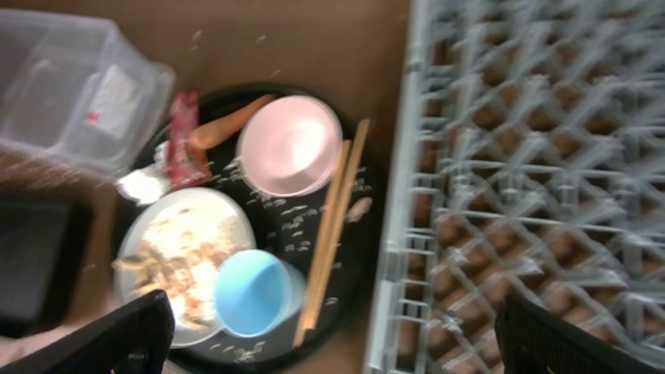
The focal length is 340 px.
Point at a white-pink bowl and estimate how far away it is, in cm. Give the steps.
Location: (289, 143)
Endpoints: (289, 97), (289, 195)
Span in pixels = 195 − 97 = 98 px
Physical span ≈ 11.7 cm
Depth = focal length × physical span / span in pixels = 340 × 11.7 / 98 = 40.6 cm
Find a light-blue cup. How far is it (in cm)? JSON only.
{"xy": [260, 289], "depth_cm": 35.0}
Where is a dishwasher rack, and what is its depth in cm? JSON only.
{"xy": [525, 212], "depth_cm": 33.9}
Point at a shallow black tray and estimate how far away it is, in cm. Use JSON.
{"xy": [227, 353], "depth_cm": 38.1}
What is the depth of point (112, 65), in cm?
43.2
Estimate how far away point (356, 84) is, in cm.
44.3
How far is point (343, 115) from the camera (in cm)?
42.5
